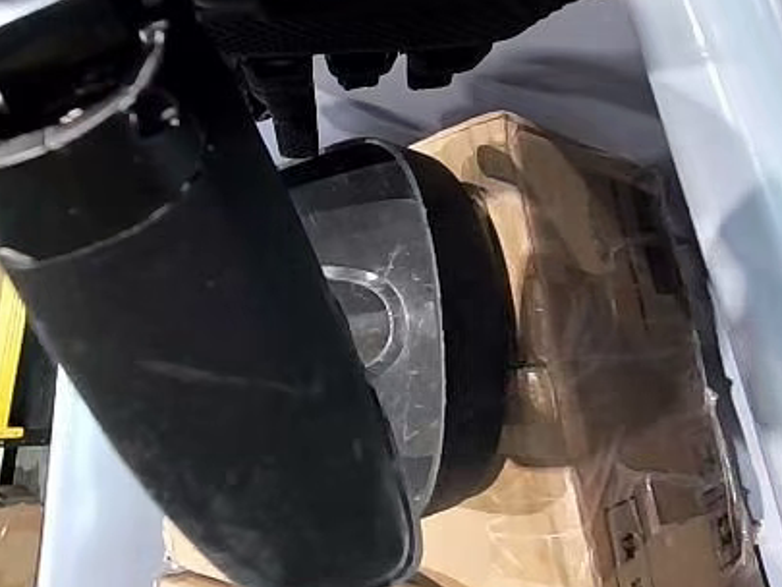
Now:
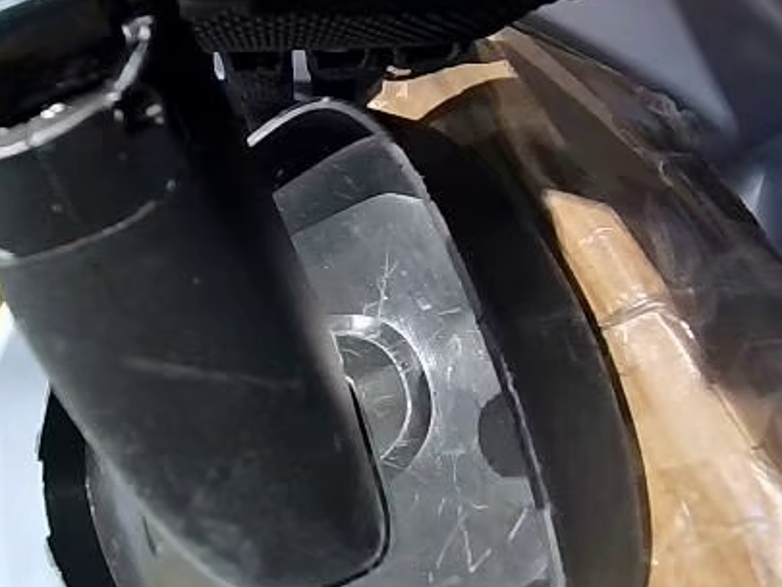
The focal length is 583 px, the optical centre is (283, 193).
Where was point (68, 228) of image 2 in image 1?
on the gripper
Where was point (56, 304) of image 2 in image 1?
on the gripper
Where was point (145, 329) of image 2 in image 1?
on the gripper
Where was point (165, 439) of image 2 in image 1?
on the gripper
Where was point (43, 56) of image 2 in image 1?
on the gripper
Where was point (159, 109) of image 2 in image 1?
on the gripper
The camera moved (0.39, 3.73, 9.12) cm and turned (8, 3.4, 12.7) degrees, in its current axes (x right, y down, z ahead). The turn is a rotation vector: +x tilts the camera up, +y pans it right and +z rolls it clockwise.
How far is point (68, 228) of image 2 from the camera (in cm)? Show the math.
Same point in image 1: it moves with the camera, so can't triangulate
Depth by eye ≈ 6.1 cm
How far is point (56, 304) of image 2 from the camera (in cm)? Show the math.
Same point in image 1: it moves with the camera, so can't triangulate
Depth by eye ≈ 6.5 cm
